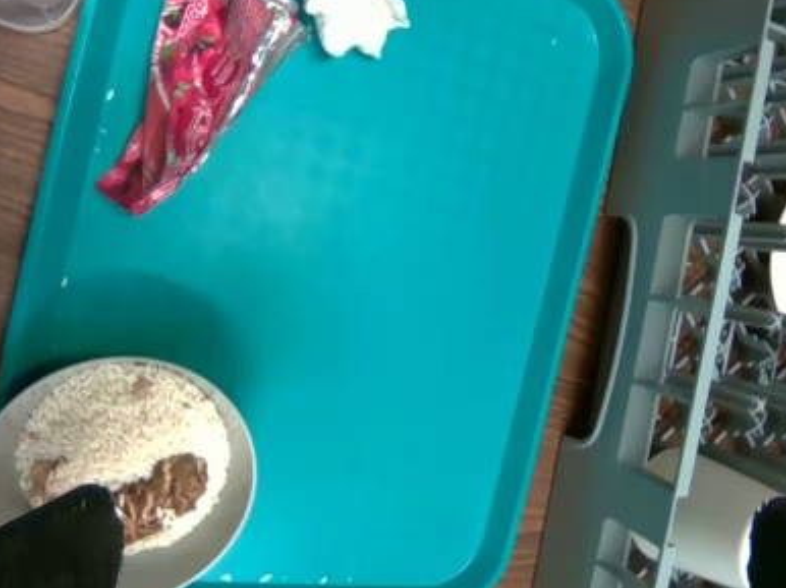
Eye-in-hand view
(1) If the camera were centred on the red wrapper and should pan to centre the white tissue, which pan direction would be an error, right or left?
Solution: left
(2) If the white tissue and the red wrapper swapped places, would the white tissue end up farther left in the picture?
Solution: yes
